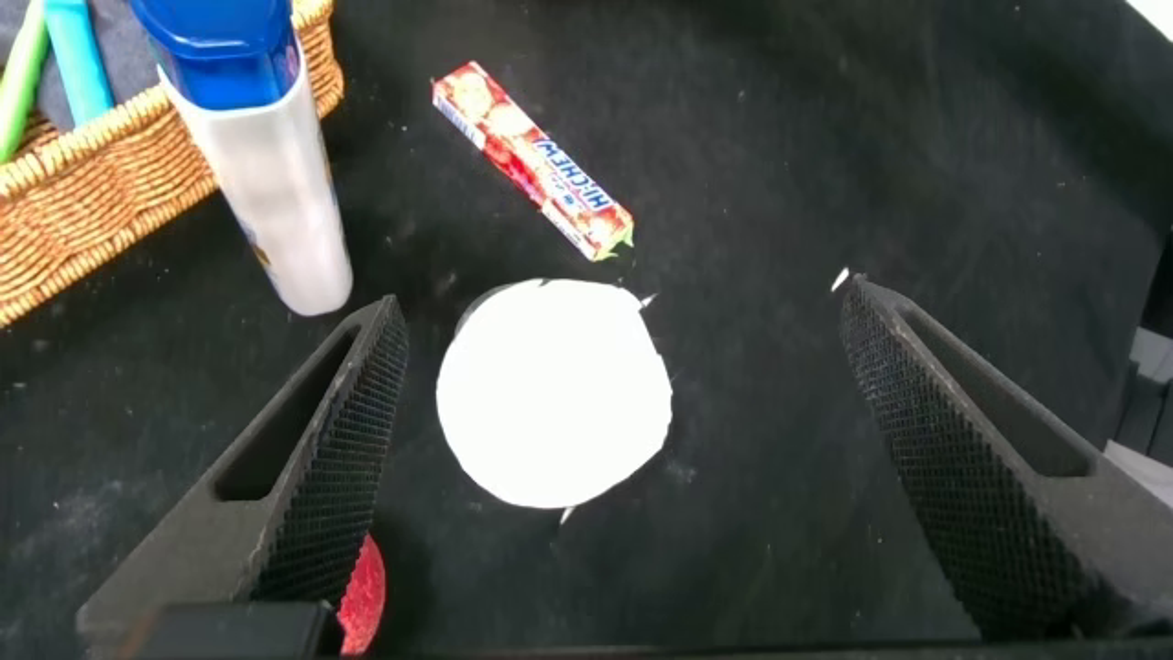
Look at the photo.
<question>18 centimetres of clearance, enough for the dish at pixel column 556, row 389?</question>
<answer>yes</answer>
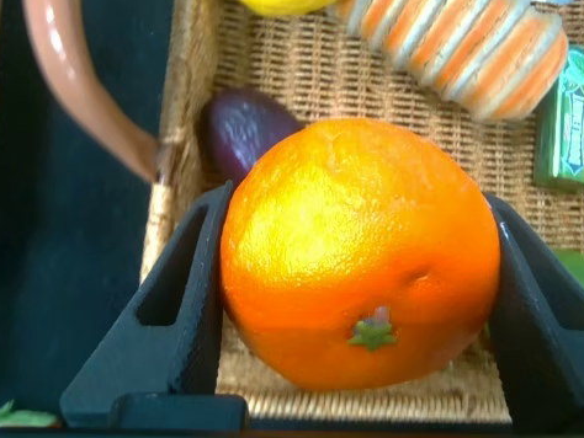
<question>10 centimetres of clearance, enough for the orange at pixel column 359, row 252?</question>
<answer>yes</answer>
